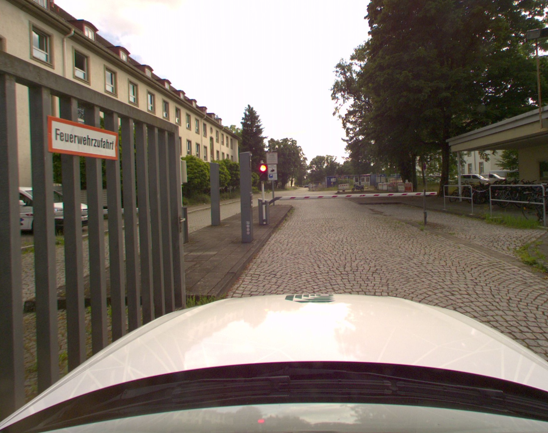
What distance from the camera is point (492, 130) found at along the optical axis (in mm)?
12305

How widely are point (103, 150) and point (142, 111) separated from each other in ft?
2.14

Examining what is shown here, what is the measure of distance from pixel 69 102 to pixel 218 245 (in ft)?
17.3

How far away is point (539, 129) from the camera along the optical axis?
9706 mm

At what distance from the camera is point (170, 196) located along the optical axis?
3314mm

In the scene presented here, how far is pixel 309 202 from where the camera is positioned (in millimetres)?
24867

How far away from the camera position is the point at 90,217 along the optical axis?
2.20 metres

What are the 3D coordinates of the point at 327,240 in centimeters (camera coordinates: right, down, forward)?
(142, 59, 766)

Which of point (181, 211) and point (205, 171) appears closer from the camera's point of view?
point (181, 211)

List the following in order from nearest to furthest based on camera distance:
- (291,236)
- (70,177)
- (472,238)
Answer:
(70,177) < (472,238) < (291,236)

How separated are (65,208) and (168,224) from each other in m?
1.30

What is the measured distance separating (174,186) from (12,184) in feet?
5.80

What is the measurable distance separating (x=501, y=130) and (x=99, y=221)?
50.4ft

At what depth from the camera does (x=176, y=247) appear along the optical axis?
347cm

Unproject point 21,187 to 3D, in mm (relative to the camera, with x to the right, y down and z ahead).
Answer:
(-1317, -161, 1705)

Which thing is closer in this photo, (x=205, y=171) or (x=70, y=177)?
(x=70, y=177)

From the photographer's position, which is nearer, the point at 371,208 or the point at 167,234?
the point at 167,234

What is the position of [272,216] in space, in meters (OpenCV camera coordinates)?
(0.00, -0.06, 13.03)

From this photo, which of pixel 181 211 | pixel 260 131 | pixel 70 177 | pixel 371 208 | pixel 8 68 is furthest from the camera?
pixel 260 131

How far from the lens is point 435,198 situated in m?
20.0

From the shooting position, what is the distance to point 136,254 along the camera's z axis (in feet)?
8.89

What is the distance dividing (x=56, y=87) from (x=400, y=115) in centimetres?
2174

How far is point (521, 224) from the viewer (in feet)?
26.3
